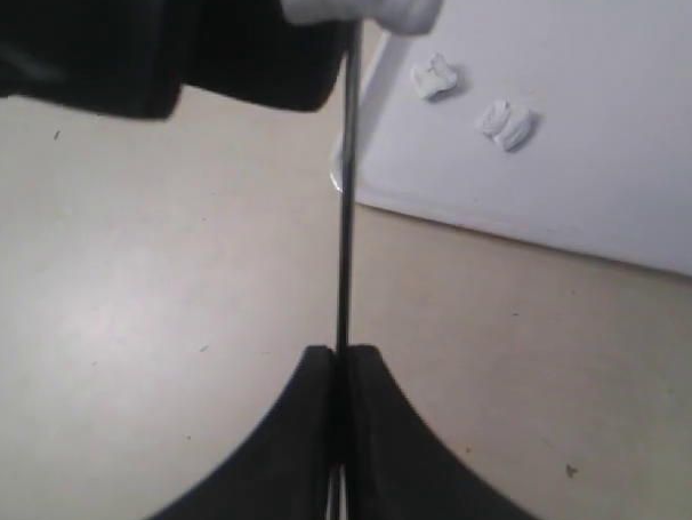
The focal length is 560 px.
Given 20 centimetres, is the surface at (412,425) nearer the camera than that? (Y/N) Y
